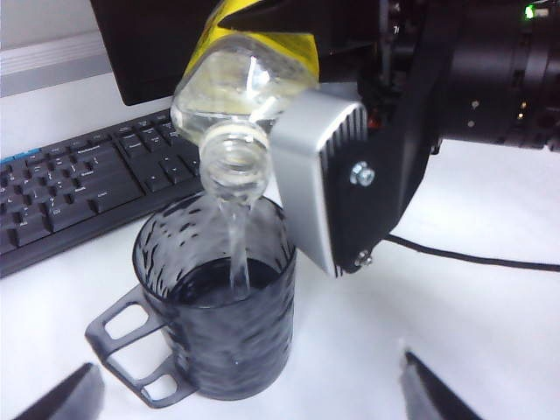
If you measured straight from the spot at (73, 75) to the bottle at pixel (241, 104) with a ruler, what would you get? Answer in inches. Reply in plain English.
The distance is about 11.5 inches.
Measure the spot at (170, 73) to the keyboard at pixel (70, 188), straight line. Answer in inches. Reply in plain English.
Around 5.0 inches.
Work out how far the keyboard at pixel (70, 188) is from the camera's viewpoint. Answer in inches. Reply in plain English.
It's roughly 13.0 inches from the lens.
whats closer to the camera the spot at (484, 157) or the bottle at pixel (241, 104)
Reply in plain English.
It looks like the bottle at pixel (241, 104) is nearer.
